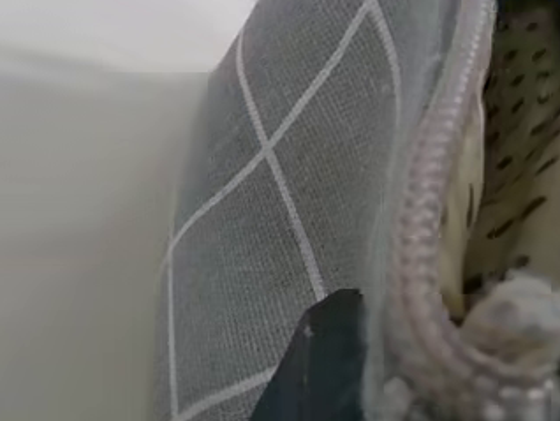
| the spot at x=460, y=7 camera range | 3.3 in |
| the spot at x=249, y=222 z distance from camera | 5.1 in |
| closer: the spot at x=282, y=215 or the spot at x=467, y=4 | The spot at x=467, y=4 |
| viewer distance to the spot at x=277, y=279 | 4.6 in |
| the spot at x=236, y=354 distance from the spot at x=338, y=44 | 2.2 in |
